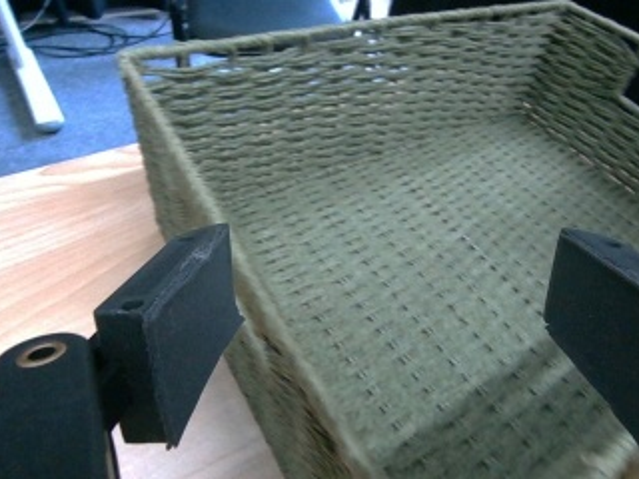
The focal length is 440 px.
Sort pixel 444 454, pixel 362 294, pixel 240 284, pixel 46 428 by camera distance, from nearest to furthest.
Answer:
pixel 46 428
pixel 240 284
pixel 444 454
pixel 362 294

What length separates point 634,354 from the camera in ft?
0.235

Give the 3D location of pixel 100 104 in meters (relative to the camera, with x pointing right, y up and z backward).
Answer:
(-0.701, 0.435, -1.447)

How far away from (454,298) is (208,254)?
0.228 m

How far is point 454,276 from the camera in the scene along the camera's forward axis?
0.295 metres

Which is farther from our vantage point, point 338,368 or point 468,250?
point 468,250

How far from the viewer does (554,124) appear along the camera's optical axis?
41.8 centimetres

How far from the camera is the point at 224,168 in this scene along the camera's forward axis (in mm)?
300

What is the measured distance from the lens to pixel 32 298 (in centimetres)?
26.2

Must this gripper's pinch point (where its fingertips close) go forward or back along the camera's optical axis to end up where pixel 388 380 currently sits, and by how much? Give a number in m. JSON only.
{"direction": "forward", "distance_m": 0.128}

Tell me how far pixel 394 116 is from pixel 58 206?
258 mm

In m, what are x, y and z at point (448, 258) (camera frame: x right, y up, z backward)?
(0.093, -0.014, -0.305)

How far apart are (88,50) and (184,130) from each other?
1.718 m

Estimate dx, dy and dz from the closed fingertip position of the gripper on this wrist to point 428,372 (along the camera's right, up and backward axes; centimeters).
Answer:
(4.5, -6.9, -13.3)

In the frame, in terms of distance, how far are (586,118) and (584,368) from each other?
1.266ft

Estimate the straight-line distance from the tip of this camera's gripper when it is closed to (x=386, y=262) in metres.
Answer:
0.188

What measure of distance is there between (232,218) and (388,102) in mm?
152

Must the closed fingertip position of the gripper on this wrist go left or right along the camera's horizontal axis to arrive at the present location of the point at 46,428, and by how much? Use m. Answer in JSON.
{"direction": "left", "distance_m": 0.049}

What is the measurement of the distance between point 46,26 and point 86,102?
1.875ft

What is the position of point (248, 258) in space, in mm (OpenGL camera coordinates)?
(-46, -12, -289)

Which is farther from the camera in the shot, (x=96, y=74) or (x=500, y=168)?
(x=96, y=74)

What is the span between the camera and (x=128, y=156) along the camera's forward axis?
0.356m

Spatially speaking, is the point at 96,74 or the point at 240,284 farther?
the point at 96,74

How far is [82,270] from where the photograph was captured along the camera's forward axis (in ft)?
0.913

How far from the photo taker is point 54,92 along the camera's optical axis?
4.811ft

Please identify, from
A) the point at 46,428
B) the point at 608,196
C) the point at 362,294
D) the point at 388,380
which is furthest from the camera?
the point at 608,196

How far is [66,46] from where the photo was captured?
1.669 m
